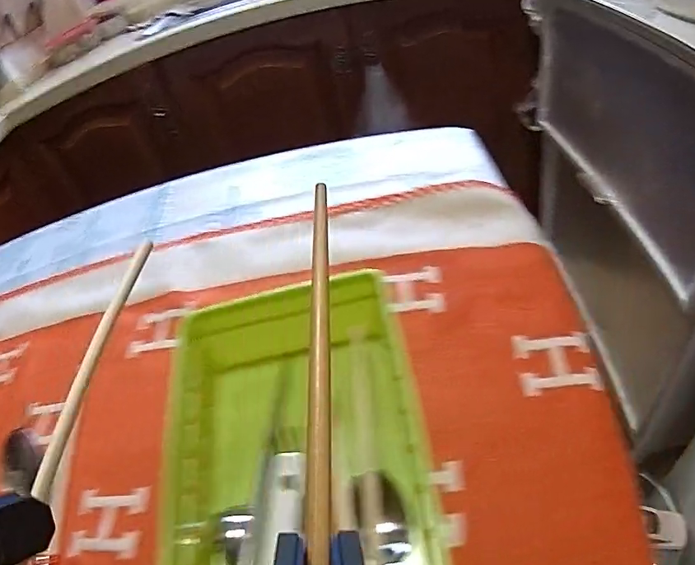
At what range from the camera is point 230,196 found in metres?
0.488

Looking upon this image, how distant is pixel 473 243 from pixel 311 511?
10.93 inches

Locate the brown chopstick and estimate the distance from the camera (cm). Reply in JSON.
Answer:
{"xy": [318, 385], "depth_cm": 14.6}

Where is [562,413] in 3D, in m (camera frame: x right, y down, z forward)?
(0.117, 0.065, 0.248)

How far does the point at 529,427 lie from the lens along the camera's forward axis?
24.5 centimetres

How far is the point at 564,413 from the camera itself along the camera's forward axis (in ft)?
0.813

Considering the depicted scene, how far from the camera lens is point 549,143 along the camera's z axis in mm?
982

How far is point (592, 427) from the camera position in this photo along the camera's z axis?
23.9cm

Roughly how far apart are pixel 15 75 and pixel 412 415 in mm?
1265

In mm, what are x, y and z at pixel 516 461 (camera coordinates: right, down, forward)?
(86, 86, 232)

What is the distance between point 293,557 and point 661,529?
79.0 centimetres

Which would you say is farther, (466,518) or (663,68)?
(663,68)

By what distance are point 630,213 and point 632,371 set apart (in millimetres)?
273

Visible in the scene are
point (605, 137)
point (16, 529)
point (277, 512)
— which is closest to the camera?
point (16, 529)

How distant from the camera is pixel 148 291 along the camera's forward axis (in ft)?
1.280

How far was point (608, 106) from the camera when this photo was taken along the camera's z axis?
706 millimetres

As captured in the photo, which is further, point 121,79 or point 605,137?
point 121,79

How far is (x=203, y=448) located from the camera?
248 millimetres
